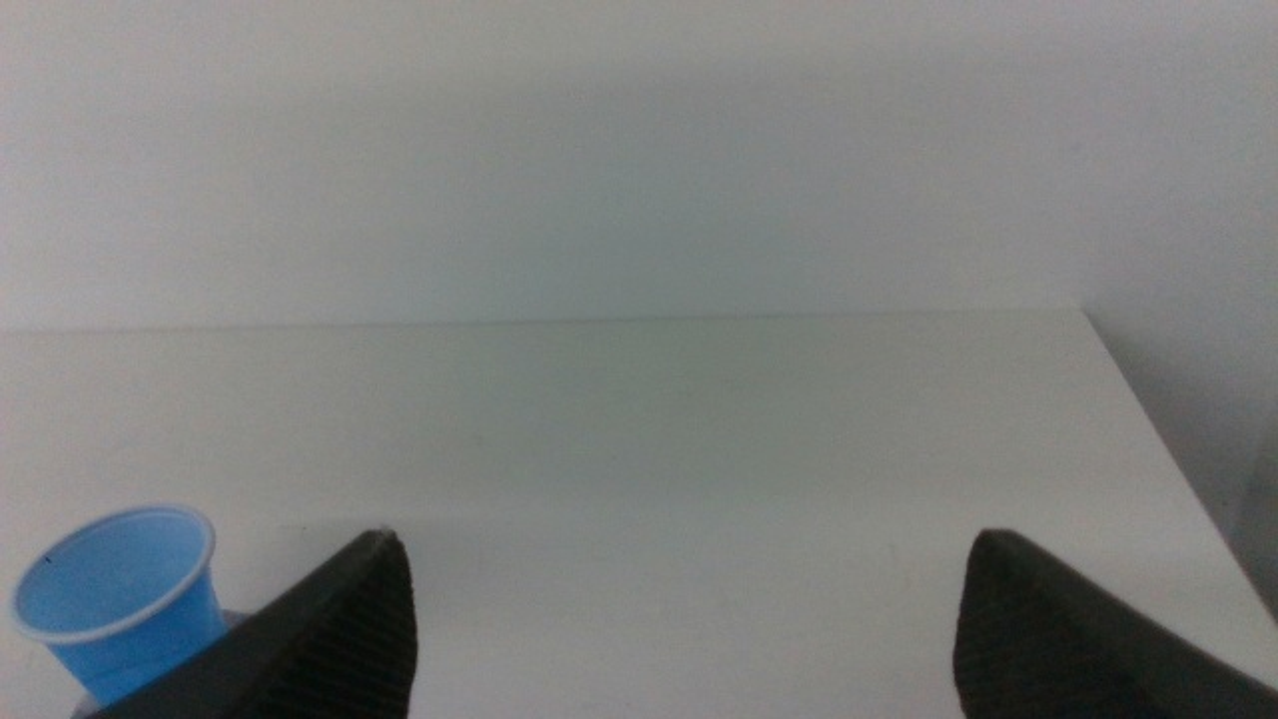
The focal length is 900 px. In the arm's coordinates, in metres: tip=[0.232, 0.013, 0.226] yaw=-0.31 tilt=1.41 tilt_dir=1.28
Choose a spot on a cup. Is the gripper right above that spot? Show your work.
Cup: pixel (112, 598)
Where the gripper would land: below the picture
Offset right in the picture ~ -0.238 m
Offset up in the picture ~ 0.187 m
Picture right, in the arm's axes = (cos(yaw), sin(yaw)) = (cos(-0.31), sin(-0.31)) = (0.952, -0.305)
Picture up, in the arm's axes = (-sin(yaw), cos(yaw)) = (0.305, 0.952)
Move = offset right * picture right + offset up * picture up = -0.238 * (0.952, -0.305) + 0.187 * (0.305, 0.952) = (-0.170, 0.251) m
New position = tip + move = (0.232, 0.013) + (-0.170, 0.251) = (0.062, 0.264) m
Distance to move = sqrt((-0.170)**2 + 0.251**2) = 0.303 m
Lined up (within 0.02 m)? 0.303 >= 0.02, so no
